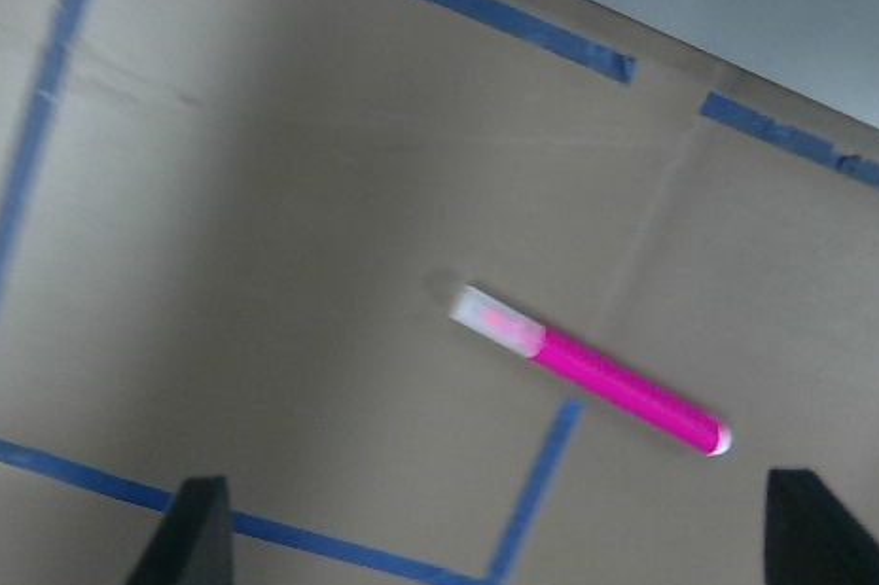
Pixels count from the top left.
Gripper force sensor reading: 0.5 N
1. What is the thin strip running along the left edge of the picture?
It is a strip of blue tape stuck to the surface.
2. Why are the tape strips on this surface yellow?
The tape strips are actually blue, not yellow.
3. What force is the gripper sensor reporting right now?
The gripper force sensor is reporting 0.5 N.
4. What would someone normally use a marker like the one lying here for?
It is normally used for writing, drawing or colouring.
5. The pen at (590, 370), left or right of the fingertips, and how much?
6.0 centimetres to the right
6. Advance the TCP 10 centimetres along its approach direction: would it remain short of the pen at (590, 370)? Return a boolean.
true
